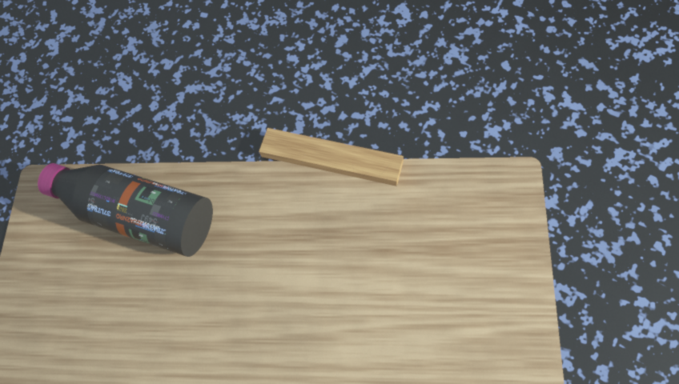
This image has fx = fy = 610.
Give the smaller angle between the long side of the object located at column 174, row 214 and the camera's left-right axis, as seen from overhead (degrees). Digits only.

20

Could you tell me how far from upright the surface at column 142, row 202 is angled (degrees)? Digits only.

90

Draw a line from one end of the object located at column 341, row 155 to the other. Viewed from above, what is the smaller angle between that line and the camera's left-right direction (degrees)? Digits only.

16

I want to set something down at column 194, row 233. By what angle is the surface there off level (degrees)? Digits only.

90

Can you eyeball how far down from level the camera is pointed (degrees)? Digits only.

67

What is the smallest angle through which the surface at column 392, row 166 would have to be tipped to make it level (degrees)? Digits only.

0

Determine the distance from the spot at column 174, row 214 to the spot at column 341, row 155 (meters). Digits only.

0.156

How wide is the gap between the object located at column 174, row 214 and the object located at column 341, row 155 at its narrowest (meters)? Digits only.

0.066

